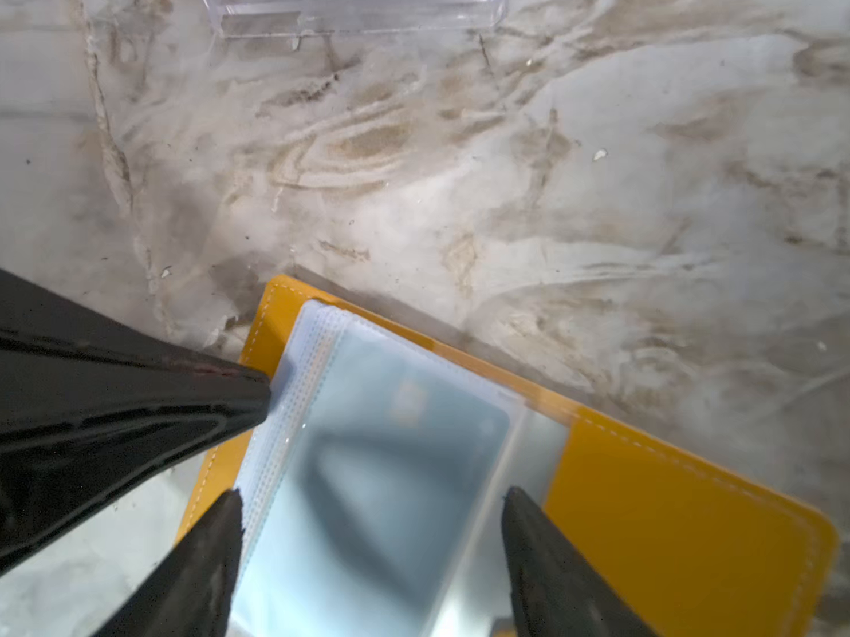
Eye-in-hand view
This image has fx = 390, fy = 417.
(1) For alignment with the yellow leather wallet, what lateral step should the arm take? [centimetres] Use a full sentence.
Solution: To line the gripper up with the yellow leather wallet, it needs to move 9 centimeters right.
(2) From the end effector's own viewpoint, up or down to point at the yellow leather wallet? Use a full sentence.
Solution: To point straight at the yellow leather wallet, the robot's hand shifts in its camera picture down.
